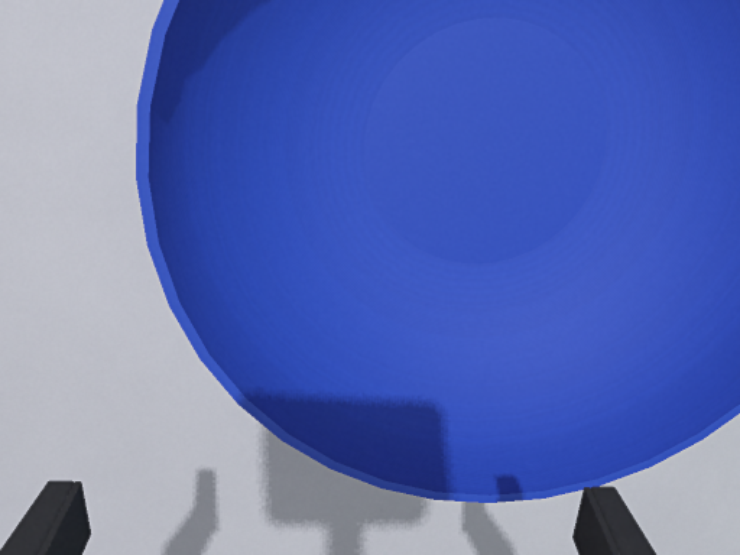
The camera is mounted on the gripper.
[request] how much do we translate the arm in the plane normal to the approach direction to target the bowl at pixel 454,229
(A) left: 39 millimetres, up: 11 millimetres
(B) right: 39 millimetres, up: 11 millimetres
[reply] (B)
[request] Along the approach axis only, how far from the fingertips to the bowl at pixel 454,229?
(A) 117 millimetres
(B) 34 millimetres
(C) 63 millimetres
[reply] (A)
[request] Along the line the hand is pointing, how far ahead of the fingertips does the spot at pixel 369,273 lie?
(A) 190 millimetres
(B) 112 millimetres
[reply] (B)
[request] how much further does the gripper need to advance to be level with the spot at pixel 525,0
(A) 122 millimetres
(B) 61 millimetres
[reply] (A)
